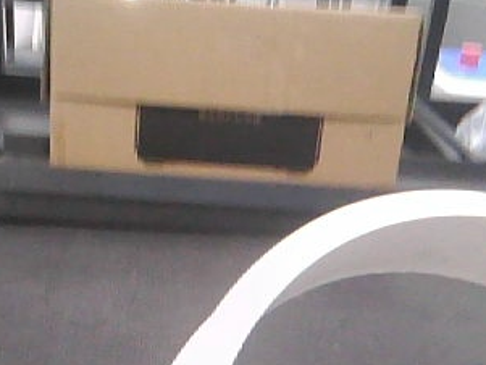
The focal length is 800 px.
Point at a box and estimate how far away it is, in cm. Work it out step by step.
Position in the image: (167, 86)
Opposite edges: (52, 79), (408, 100)
Size in the image = √((408 − 52)² + (100 − 79)²) = 357 px
Real size ≈ 45.6 cm
Distance = focal length × real size ÷ size in the image = 800 × 45.6 ÷ 357 = 102.2 cm
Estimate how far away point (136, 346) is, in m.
0.82
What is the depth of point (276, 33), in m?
1.00
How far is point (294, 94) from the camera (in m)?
1.03
